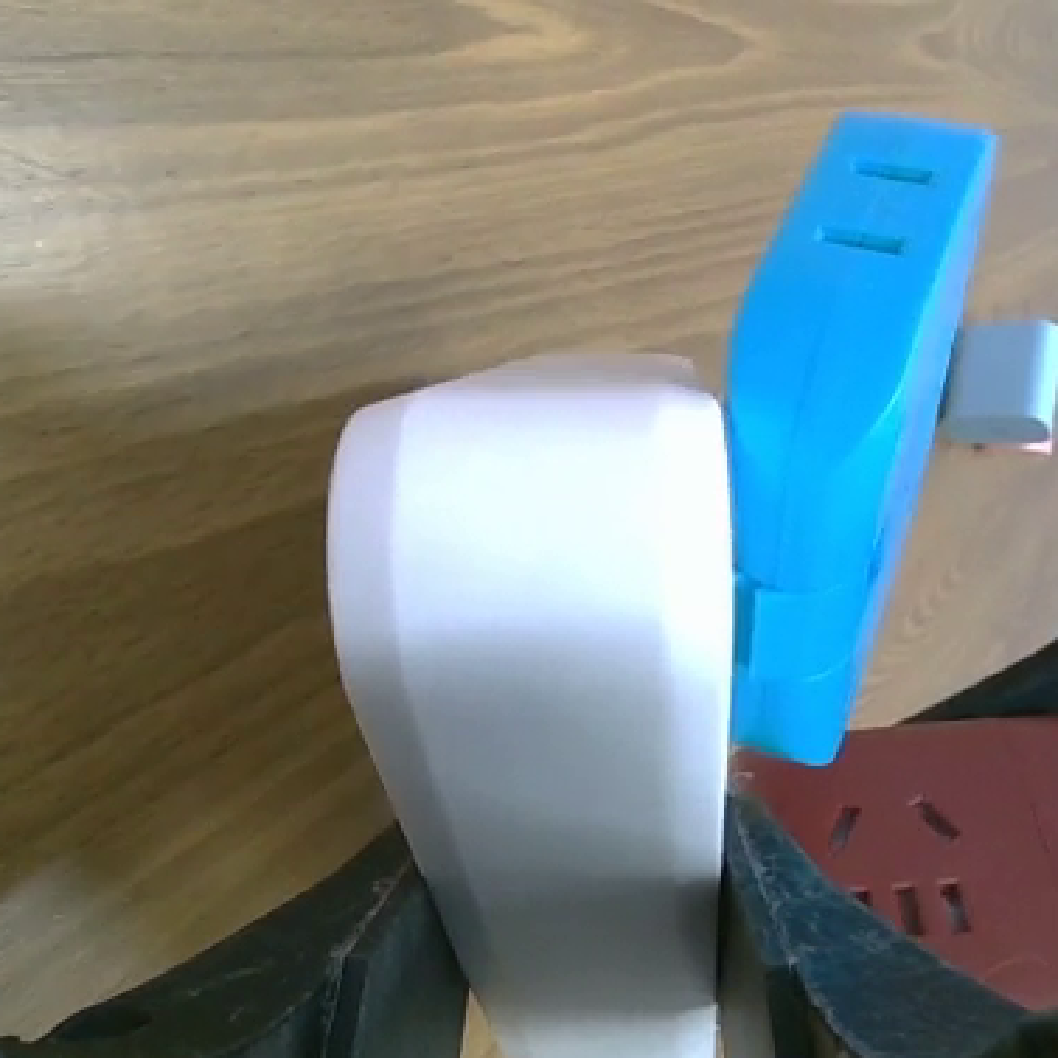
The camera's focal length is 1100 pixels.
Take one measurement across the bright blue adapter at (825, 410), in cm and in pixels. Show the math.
Real size ≈ 7.1 cm
Opposite edges: (746, 745), (896, 117)
Apparent size = √((896 - 746)² + (745 - 117)²) = 646 px
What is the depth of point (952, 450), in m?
0.462
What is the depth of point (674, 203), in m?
0.260
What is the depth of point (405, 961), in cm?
10.2
